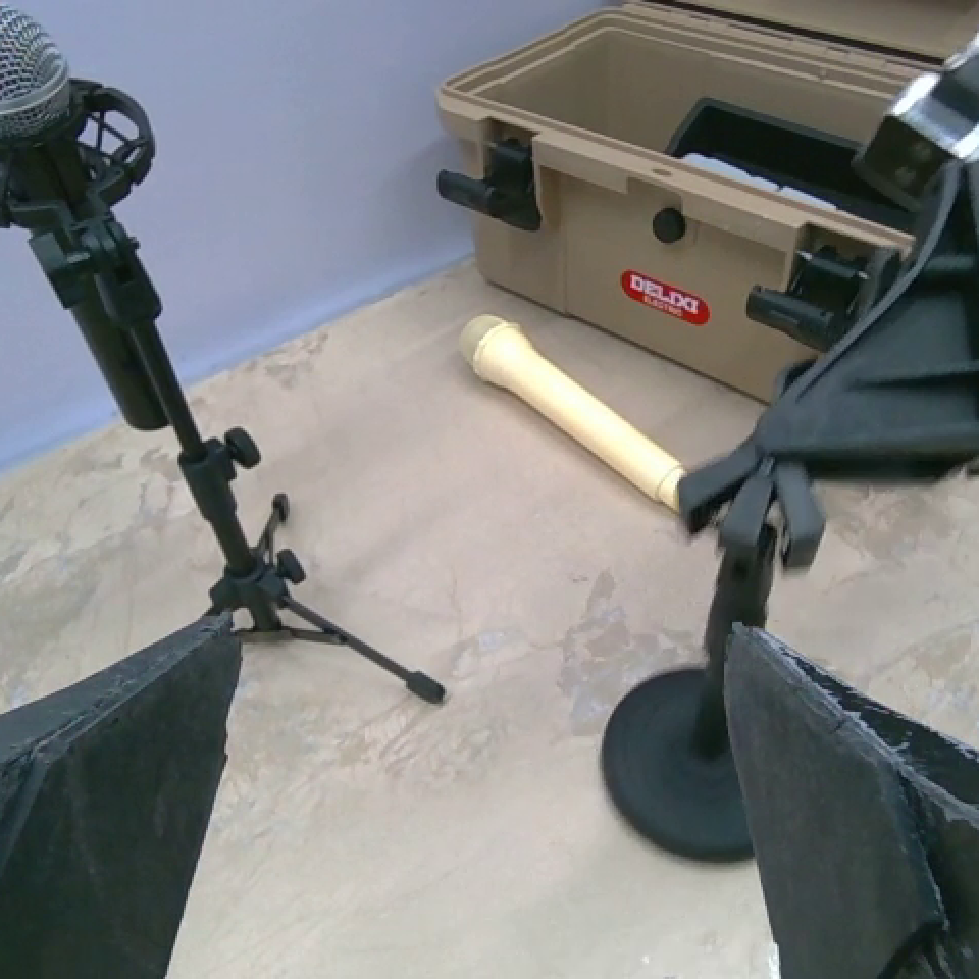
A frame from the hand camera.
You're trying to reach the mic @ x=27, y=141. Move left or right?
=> Left
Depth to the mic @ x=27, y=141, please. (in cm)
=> About 35.1 cm
